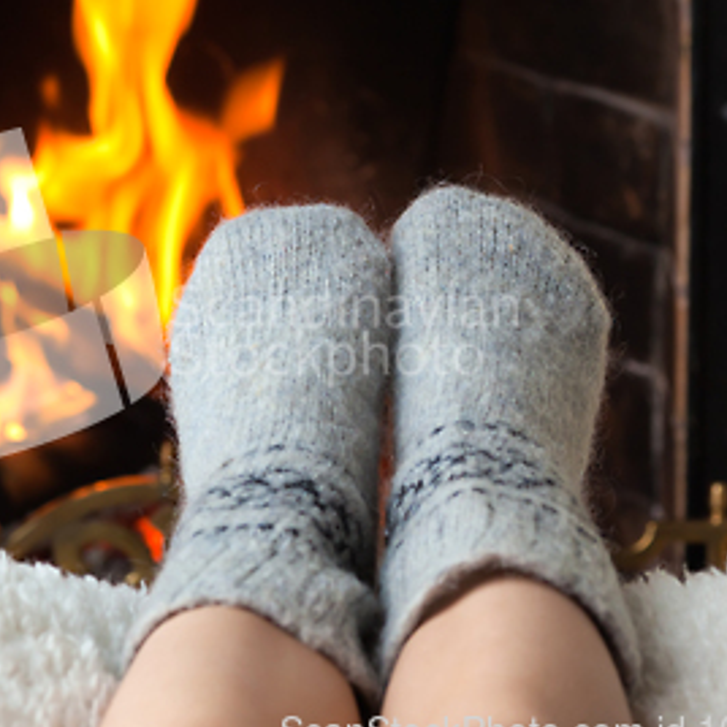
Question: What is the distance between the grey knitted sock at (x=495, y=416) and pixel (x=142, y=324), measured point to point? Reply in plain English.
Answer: The 3D distance between the grey knitted sock at (x=495, y=416) and pixel (x=142, y=324) comes to 34.8cm.

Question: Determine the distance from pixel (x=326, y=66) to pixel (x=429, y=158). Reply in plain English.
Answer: The vector from pixel (x=326, y=66) to pixel (x=429, y=158) has a length of 8.1cm.

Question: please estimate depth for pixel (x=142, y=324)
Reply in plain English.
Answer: The distance between the lens and pixel (x=142, y=324) is 107.2cm.

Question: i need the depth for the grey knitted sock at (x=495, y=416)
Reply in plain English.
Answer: Looking through the camera, the grey knitted sock at (x=495, y=416) is about 75.5cm away.

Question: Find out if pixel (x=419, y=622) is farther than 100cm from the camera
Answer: No.

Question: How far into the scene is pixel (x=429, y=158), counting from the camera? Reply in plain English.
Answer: The camera's distance to pixel (x=429, y=158) comes out to 111.1cm.

